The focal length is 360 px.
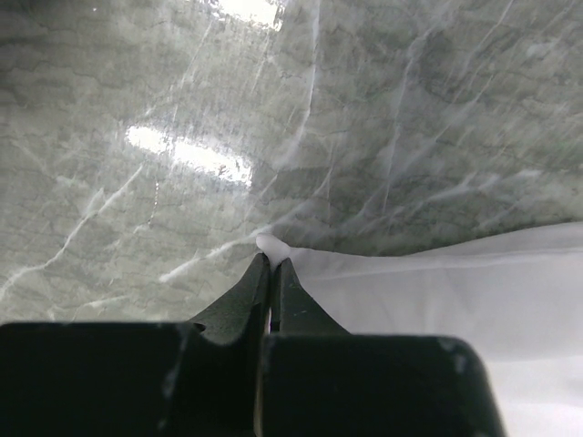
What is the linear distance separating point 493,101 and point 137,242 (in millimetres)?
156

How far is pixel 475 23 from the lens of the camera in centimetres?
11.5

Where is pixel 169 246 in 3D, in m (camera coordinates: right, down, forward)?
(-0.055, 0.012, 0.163)

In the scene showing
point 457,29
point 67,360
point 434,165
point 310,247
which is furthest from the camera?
point 310,247

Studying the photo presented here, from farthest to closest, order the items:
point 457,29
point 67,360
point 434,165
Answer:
point 434,165 > point 457,29 > point 67,360

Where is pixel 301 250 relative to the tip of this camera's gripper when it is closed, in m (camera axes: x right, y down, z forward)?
(0.011, -0.004, 0.009)

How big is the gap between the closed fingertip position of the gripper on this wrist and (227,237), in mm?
26

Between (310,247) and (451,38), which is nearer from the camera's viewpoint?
(451,38)

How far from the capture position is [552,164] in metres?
0.134

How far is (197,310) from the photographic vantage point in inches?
7.07

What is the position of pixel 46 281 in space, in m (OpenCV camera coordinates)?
(-0.123, 0.031, 0.178)

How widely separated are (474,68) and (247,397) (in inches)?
4.89

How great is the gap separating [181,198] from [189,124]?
0.105 feet

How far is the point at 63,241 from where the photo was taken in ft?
0.544

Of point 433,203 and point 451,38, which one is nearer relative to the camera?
point 451,38

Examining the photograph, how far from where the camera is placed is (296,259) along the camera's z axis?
159mm

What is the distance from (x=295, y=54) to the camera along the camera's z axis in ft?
0.404

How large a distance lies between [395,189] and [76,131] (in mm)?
130

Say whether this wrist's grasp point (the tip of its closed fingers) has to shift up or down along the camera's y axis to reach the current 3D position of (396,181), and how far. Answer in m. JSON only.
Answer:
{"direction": "up", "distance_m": 0.033}

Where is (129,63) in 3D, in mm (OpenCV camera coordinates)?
(-58, -57, 128)

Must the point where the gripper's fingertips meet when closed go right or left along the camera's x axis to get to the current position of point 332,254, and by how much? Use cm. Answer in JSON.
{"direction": "right", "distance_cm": 2.4}

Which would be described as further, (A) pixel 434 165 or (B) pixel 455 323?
(B) pixel 455 323

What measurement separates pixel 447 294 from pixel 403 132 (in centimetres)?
8.0

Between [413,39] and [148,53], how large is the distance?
0.302ft

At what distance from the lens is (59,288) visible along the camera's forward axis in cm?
17.9

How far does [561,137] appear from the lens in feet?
0.426

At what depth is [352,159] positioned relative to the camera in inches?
5.47
